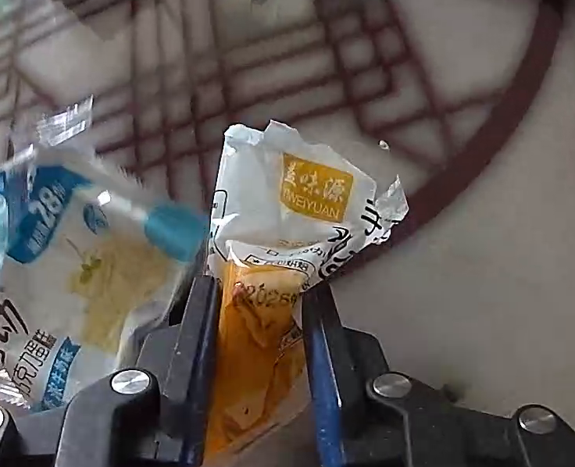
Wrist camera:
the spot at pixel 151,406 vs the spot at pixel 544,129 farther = The spot at pixel 544,129
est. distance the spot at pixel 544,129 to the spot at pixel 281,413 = 13.3 cm
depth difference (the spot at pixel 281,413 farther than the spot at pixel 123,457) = 5.4 cm
